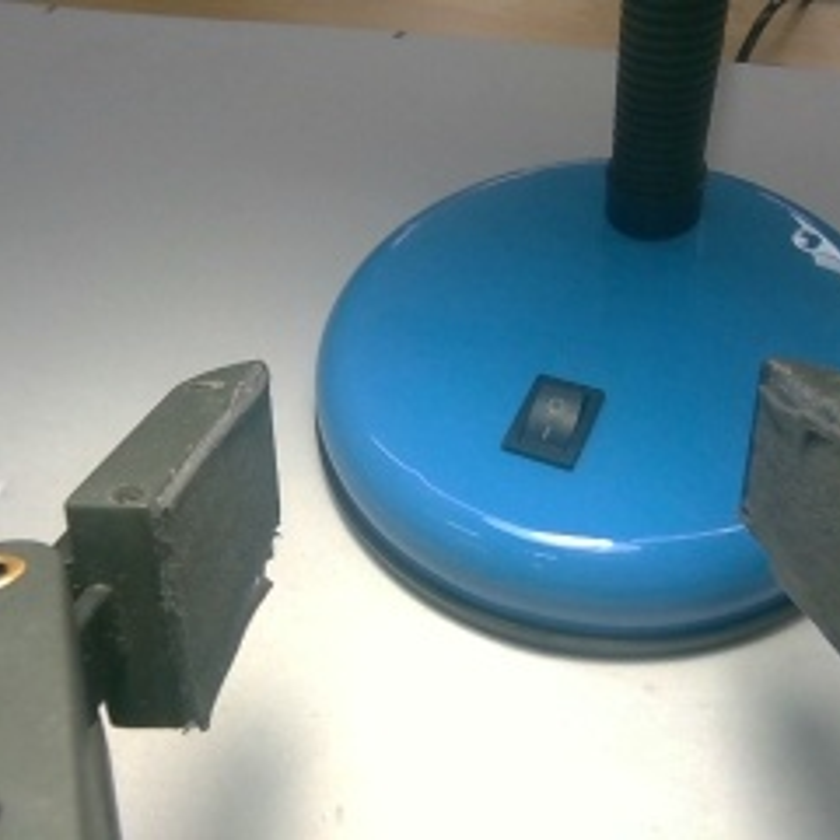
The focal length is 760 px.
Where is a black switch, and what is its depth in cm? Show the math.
Location: (551, 421)
Edge pixels: (524, 408), (585, 433)
Apparent span = sqrt((585 - 524)^2 + (433 - 408)^2) = 66 px
Real span: about 1.4 cm
Depth = focal length * real span / apparent span = 760 * 1.4 / 66 = 16.1 cm
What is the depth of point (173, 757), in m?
0.15
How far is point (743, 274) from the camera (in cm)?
18.2
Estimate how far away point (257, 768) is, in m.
0.15
